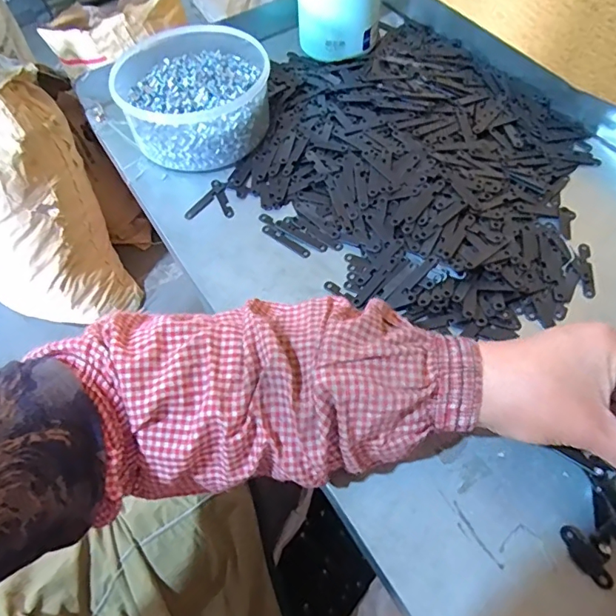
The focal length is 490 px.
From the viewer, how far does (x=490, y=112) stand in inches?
19.16

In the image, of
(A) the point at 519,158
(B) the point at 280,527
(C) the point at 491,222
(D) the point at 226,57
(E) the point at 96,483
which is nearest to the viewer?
(E) the point at 96,483

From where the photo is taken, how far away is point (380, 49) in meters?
0.561

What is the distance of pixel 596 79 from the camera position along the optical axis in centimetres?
123.7

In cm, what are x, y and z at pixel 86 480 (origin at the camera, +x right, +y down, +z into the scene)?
(-11.3, 8.8, 24.8)

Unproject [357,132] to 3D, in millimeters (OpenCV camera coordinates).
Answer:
(49, -173, 482)

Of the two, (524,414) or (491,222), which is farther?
(491,222)

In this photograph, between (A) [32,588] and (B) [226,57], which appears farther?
(B) [226,57]

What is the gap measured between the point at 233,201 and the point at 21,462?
0.302 m

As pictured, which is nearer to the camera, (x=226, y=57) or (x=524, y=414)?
(x=524, y=414)

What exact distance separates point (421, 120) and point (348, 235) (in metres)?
0.151

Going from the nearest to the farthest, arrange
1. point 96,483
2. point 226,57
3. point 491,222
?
point 96,483
point 491,222
point 226,57

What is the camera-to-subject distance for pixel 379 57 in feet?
1.808

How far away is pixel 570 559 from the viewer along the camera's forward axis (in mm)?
290

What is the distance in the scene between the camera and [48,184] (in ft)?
3.527

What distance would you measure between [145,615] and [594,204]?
20.56 inches

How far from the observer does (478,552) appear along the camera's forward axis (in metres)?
0.295

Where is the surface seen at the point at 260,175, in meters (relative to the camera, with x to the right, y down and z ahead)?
(-0.045, -0.128, 0.469)

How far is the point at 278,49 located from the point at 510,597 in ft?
1.912

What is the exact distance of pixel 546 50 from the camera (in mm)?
1289

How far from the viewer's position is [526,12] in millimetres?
1291

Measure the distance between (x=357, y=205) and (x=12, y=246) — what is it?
101.6 centimetres

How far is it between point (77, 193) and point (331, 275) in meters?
0.994
